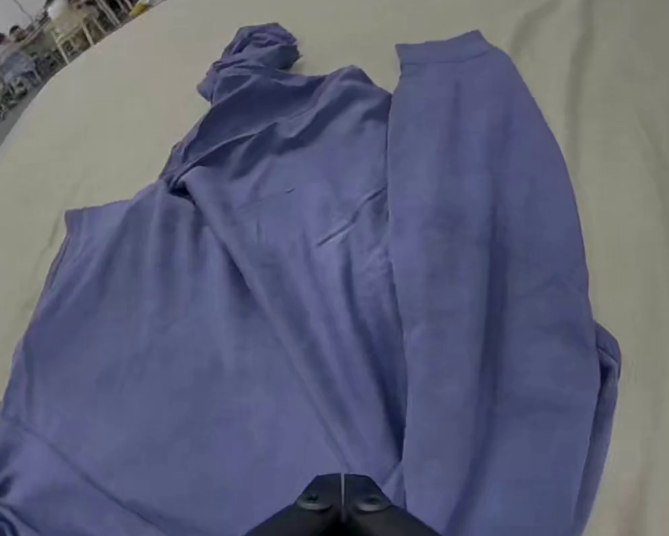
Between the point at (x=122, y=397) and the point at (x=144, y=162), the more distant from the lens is the point at (x=144, y=162).
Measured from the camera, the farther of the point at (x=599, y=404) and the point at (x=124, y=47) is the point at (x=124, y=47).
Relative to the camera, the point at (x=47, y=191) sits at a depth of 48.4cm.
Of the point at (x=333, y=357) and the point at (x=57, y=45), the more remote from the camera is the point at (x=57, y=45).
